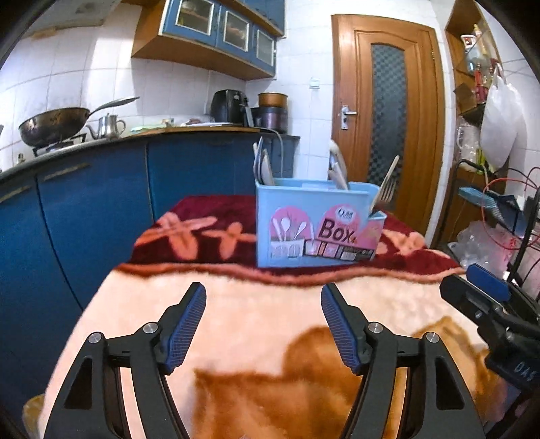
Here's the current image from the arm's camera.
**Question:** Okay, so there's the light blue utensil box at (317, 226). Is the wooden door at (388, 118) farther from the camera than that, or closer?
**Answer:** Farther

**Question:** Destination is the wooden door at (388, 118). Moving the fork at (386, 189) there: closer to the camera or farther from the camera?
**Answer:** Farther

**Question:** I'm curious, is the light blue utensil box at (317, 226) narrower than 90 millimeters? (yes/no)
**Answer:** No

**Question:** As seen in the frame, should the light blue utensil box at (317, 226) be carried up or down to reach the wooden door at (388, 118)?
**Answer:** Up

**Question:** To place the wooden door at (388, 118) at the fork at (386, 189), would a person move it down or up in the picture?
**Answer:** Down

